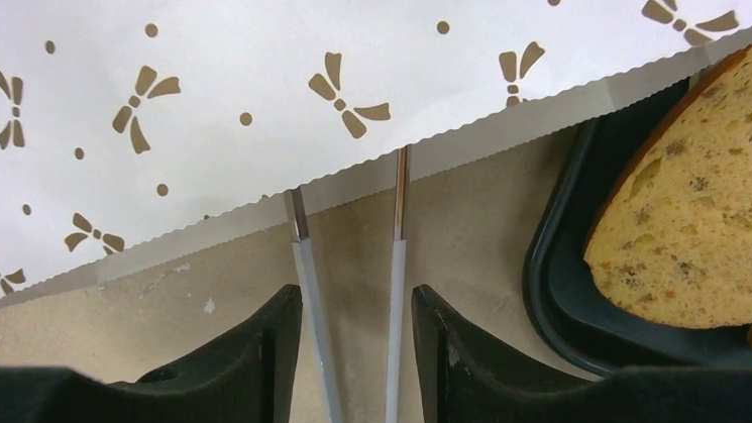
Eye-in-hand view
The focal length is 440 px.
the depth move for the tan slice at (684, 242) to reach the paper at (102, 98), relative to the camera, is closer
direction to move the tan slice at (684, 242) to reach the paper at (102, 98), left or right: left
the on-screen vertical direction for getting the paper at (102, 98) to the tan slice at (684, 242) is down
